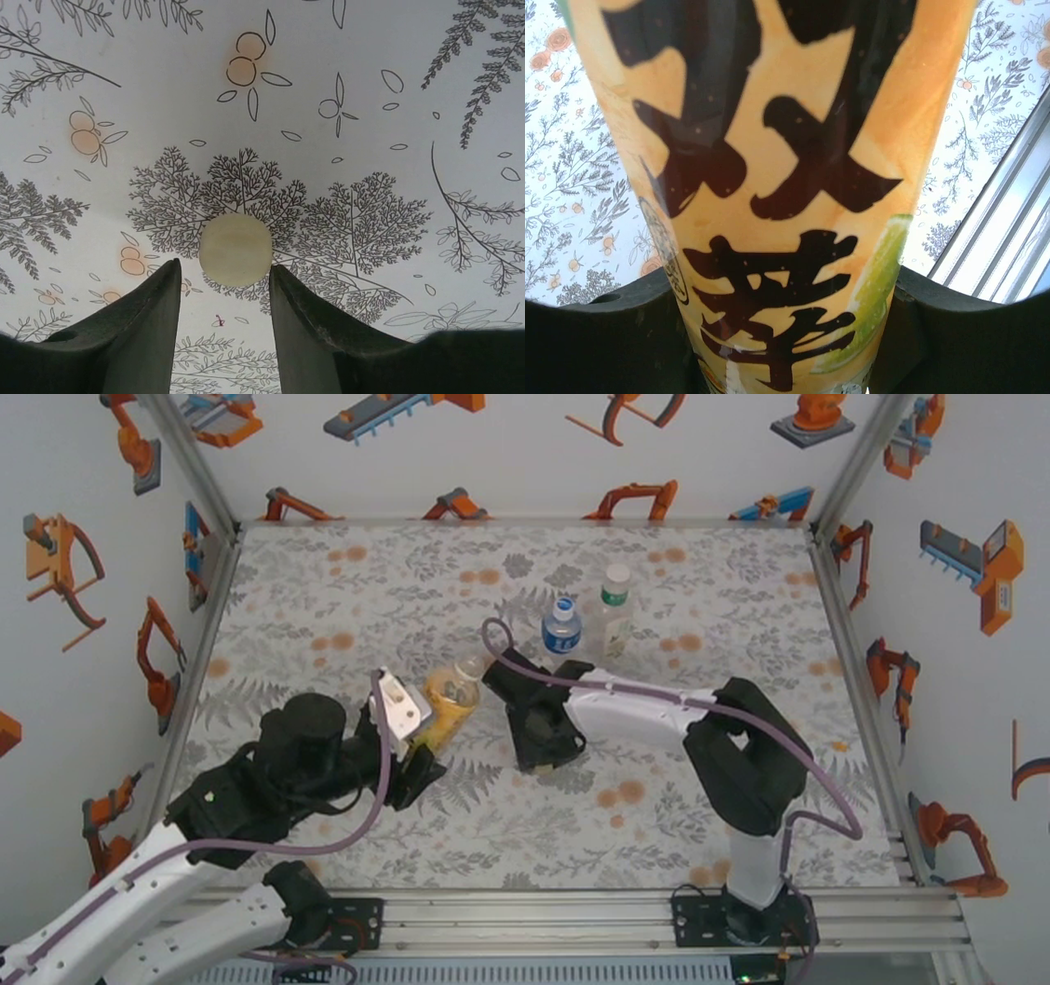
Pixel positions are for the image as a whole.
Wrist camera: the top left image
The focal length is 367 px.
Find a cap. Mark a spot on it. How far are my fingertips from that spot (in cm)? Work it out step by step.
Where the fingertips would meet: at (224, 269), depth ≈ 14.9 cm
Cap: at (236, 251), depth ≈ 14.0 cm
Forward = object depth − fingertip depth = 14.0 − 14.9 = -0.9 cm
Right of the fingertips ≈ 0.5 cm
Down from the fingertips ≈ -0.8 cm
Distance = √(forward² + right² + down²) = √((-0.9)² + 0.5² + (-0.8)²) = 1.3 cm
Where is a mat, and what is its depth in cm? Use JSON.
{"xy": [395, 102], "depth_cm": 12.0}
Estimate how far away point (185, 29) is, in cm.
11.1
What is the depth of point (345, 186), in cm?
13.8
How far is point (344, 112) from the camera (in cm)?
12.3
